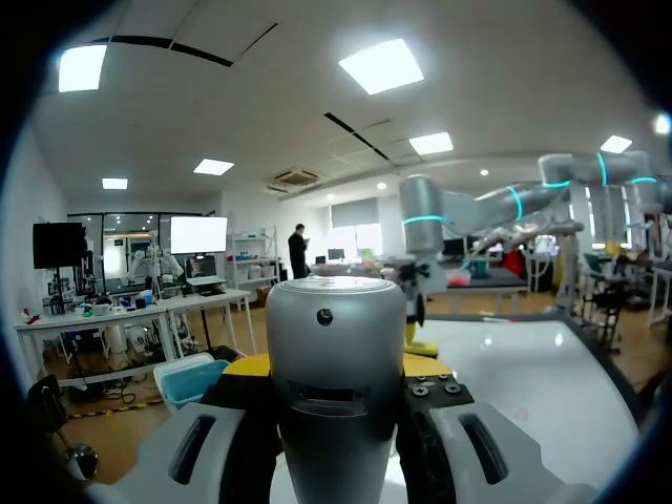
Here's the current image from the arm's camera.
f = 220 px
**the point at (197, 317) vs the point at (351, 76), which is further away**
point at (197, 317)

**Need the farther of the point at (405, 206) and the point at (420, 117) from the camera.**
point at (420, 117)

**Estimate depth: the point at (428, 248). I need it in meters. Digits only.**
0.48

